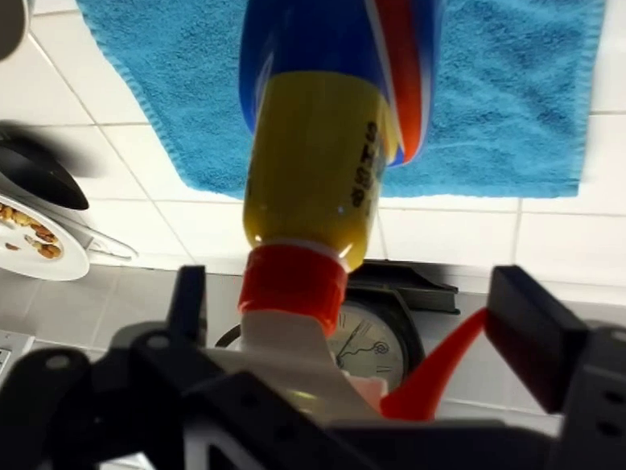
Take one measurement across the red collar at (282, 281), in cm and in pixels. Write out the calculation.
True size ≈ 3.1 cm
Edge pixels: (245, 272), (344, 298)
Size in the image = sqrt((344 - 245)^2 + (298 - 272)^2) = 102 px
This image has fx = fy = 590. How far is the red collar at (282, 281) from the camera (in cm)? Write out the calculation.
Distance = focal length * true size / size in the image = 590 * 3.1 / 102 = 17.9 cm
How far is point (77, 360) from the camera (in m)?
0.112
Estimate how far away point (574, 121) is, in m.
0.375
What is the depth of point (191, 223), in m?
0.638
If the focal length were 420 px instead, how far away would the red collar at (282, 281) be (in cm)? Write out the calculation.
Distance = focal length * true size / size in the image = 420 * 3.1 / 102 = 12.8 cm
